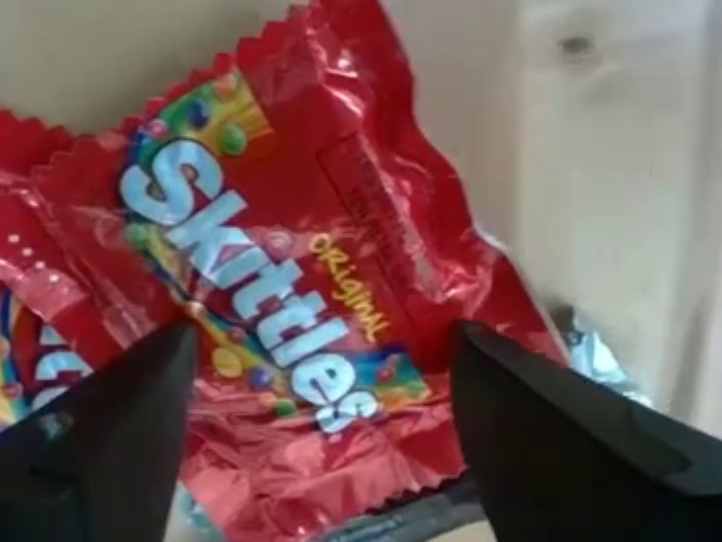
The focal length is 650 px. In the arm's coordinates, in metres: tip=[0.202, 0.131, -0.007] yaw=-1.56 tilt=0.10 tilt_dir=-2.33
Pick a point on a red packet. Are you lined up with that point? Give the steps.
Red packet: pixel (260, 212)
Going straight down, the gripper lands at: (333, 353)
Offset right in the image: about -0.013 m
Offset up in the image: about 0.028 m
Image right, in the arm's axes = (cos(yaw), sin(yaw)) = (cos(-1.56), sin(-1.56)) = (0.011, -1.000)
Image up, in the arm's axes = (-sin(yaw), cos(yaw)) = (1.000, 0.011)
Move = offset right * image right + offset up * image up = -0.013 * (0.011, -1.000) + 0.028 * (1.000, 0.011) = (0.028, 0.013) m
Target = tip + move = (0.202, 0.131) + (0.028, 0.013) = (0.230, 0.144) m
Distance to move = sqrt(0.028^2 + 0.013^2) = 0.031 m
Lined up (within 0.02 m)? 0.031 >= 0.02, so no
